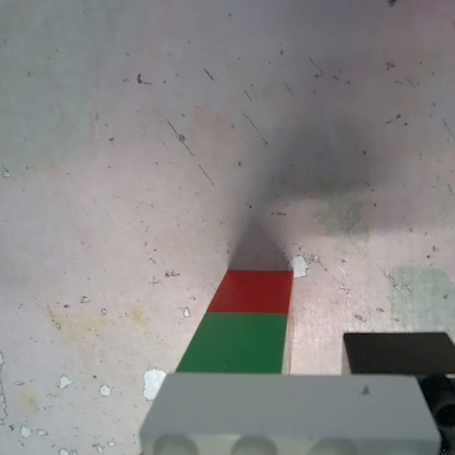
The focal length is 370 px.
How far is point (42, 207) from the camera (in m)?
0.18
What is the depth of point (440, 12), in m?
0.14
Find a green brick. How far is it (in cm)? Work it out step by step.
Location: (237, 342)
Endpoints: (191, 342), (284, 344)
Size in pixels = √((284 - 191)² + (344 - 342)²) = 93 px
Real size ≈ 3.2 cm
Depth = focal length × real size / size in pixels = 370 × 3.2 / 93 = 12.7 cm
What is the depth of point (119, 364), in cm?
20.1
